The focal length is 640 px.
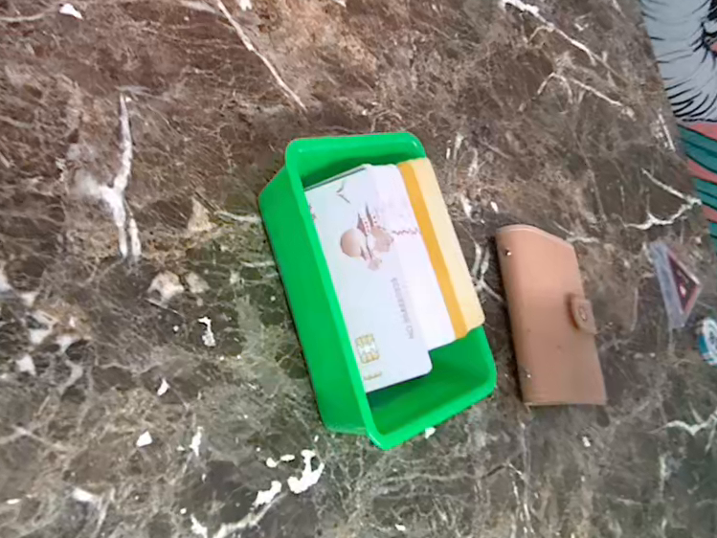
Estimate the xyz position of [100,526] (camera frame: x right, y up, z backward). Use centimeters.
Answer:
(-9.4, -8.7, -22.7)

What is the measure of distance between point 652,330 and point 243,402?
39.5 cm

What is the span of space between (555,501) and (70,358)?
302mm

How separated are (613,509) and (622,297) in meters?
0.158

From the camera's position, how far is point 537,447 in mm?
411

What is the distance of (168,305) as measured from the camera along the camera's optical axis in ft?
0.874

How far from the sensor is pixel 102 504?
23.0 cm

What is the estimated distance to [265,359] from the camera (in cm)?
29.3

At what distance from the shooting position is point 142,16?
0.967 feet

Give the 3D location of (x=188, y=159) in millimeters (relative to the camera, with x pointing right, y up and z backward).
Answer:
(-80, 47, -291)

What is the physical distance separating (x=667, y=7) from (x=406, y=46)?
52.5 centimetres

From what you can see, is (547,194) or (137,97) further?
(547,194)

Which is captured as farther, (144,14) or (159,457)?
(144,14)

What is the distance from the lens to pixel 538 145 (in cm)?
50.9

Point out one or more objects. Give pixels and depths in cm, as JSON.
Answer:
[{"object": "credit cards", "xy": [378, 281], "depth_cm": 30.1}, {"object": "green tray", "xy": [433, 405], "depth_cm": 30.6}]

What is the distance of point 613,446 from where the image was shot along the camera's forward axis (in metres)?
0.466

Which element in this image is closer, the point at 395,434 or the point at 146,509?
the point at 146,509

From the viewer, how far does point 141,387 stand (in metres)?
0.250
